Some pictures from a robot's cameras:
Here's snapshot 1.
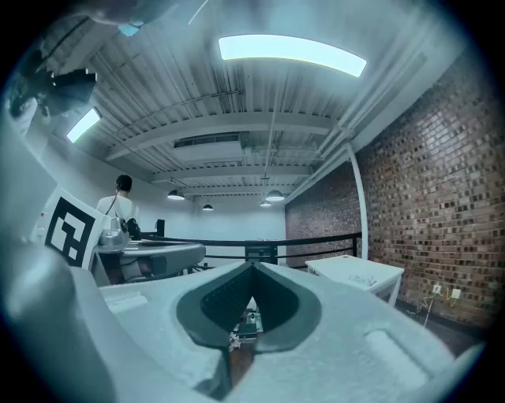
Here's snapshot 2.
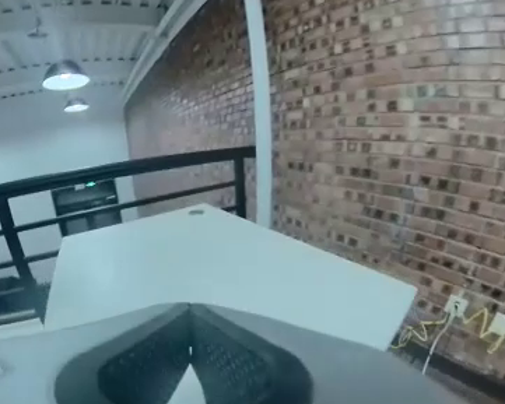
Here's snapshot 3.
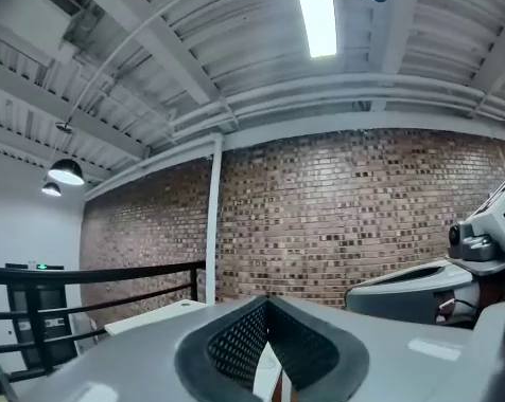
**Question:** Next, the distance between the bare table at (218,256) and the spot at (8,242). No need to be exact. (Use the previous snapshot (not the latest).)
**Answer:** about 1.0m

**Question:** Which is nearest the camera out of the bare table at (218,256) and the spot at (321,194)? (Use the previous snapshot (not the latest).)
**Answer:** the bare table at (218,256)

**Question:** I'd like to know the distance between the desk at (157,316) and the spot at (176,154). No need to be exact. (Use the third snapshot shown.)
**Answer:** about 2.3m

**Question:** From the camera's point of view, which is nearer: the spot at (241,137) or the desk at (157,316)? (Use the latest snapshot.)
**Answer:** the desk at (157,316)

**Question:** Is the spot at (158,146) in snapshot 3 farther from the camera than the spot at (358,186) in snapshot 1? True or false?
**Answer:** true

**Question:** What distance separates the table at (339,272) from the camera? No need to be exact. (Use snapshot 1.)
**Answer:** about 0.8m

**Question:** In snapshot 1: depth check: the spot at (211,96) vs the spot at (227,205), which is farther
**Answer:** the spot at (227,205)

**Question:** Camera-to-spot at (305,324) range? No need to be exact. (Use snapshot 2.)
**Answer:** about 0.3m

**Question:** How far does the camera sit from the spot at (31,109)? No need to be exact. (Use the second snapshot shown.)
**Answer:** about 2.9m

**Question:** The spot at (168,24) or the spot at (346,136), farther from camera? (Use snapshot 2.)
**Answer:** the spot at (168,24)

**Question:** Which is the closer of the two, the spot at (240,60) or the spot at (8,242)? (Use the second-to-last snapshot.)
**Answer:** the spot at (8,242)

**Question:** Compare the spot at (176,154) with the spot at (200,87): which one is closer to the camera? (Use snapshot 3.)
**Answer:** the spot at (200,87)

